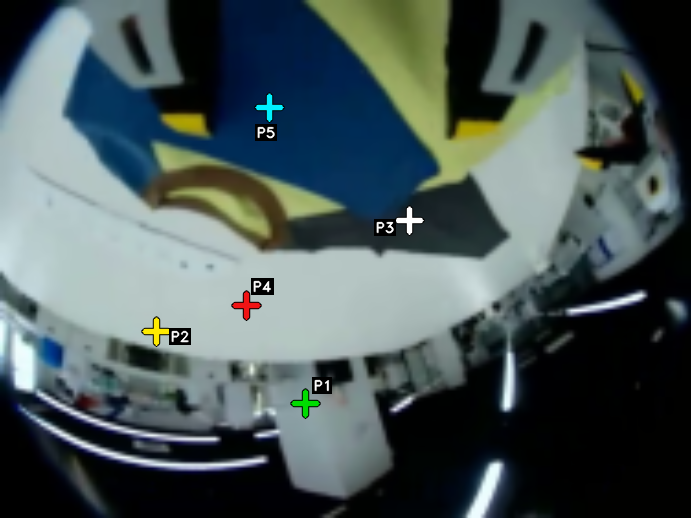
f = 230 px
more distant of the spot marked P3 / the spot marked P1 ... The spot marked P1
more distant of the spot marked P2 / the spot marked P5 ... The spot marked P2
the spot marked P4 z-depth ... 35.5 centimetres
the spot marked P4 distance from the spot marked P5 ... 32.3 centimetres
